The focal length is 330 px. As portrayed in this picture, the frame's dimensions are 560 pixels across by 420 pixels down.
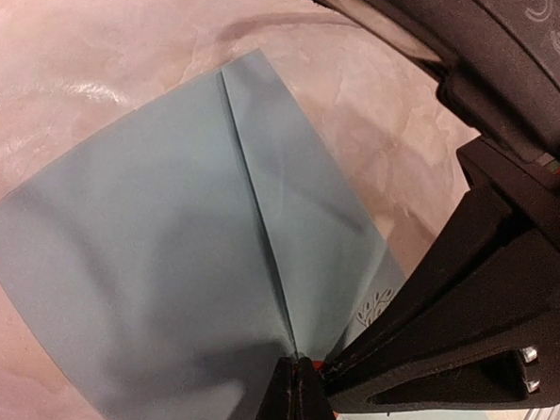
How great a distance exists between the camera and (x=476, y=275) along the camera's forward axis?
0.063 metres

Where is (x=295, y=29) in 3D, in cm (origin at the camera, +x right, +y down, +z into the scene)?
(0.6, -7.4, 12.2)

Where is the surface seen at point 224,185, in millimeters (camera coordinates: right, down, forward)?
(-17, -7, 101)

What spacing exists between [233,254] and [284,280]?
1.8 centimetres

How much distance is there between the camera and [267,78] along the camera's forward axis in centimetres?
11.3

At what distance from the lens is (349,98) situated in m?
0.127

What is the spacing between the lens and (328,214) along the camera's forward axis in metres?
0.114

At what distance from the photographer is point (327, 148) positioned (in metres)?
0.118

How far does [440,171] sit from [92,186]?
14.1 centimetres

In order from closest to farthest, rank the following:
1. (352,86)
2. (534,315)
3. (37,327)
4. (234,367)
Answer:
(534,315) < (37,327) < (234,367) < (352,86)

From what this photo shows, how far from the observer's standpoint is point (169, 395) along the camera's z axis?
0.276ft

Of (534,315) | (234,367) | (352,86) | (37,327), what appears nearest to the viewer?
(534,315)

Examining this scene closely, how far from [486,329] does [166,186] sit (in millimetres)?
89

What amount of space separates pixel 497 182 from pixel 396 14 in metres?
0.060

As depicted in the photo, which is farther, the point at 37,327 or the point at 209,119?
the point at 209,119

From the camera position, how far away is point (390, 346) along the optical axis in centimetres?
7.4

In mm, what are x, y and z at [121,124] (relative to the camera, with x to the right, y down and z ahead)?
(-48, -26, 91)

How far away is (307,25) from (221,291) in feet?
0.360

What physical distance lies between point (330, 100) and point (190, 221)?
0.070 metres

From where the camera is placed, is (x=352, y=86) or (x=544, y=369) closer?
(x=544, y=369)

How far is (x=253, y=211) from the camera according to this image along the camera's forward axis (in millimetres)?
104

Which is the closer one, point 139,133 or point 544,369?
point 544,369

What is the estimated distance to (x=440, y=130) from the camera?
0.486 feet
